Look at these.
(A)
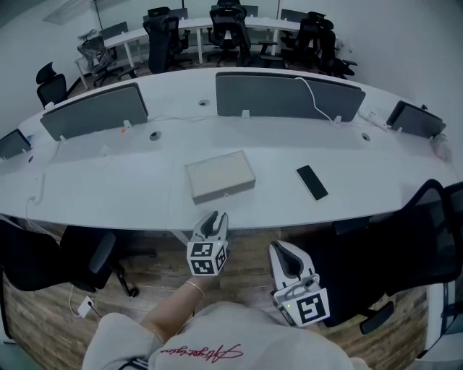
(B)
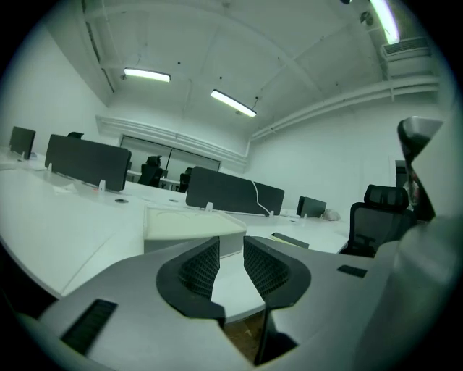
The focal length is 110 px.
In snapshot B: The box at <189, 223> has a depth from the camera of 0.23 m.
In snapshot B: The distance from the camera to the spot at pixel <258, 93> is 2.27 m.
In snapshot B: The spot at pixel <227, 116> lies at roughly 3.32 m from the camera.
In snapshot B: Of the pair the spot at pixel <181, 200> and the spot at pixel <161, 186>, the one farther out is the spot at pixel <161, 186>.
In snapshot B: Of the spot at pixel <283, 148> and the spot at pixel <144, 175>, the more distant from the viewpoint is the spot at pixel <283, 148>.
